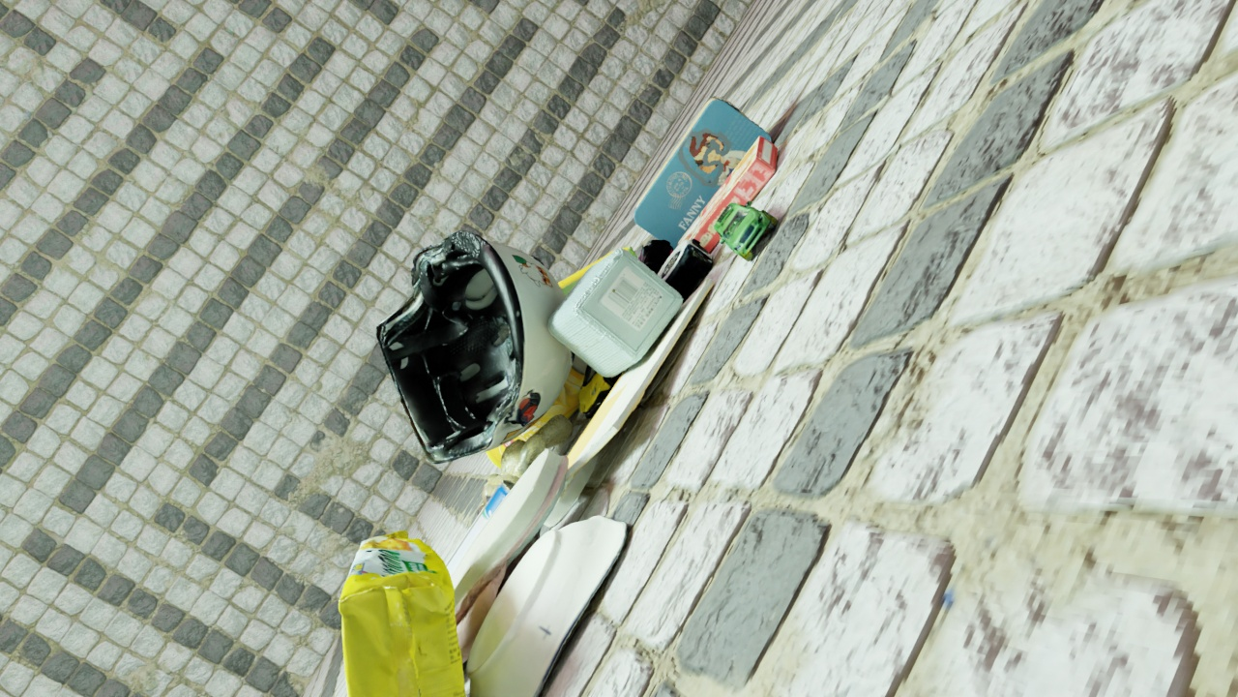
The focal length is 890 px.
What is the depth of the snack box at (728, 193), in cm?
93.5
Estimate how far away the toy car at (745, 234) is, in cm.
75.5
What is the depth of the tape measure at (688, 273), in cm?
89.9
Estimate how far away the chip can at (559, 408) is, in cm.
110.9
